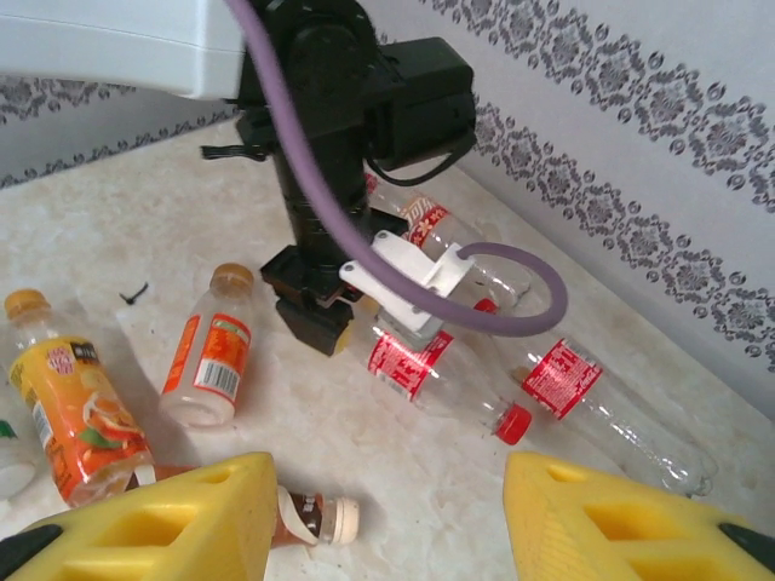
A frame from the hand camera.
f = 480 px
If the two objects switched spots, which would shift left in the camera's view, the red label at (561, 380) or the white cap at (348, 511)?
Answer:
The red label.
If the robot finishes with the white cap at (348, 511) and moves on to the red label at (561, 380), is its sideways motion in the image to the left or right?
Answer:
Right.
